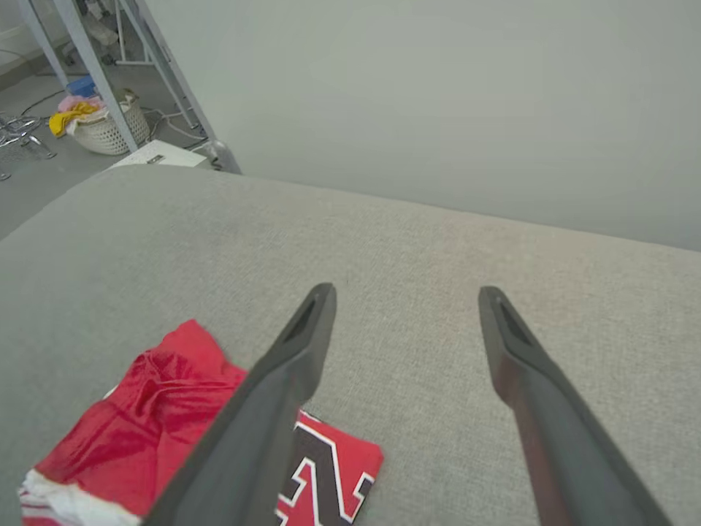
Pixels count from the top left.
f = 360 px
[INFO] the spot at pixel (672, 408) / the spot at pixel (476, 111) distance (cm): 44.0
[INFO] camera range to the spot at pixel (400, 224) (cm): 41.6
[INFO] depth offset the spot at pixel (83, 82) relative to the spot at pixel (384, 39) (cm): 107.9
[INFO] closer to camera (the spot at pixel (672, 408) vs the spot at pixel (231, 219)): spot at pixel (672, 408)
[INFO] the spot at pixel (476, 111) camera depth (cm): 51.4
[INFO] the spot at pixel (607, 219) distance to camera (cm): 53.6
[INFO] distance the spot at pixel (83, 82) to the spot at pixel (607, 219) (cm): 198.2
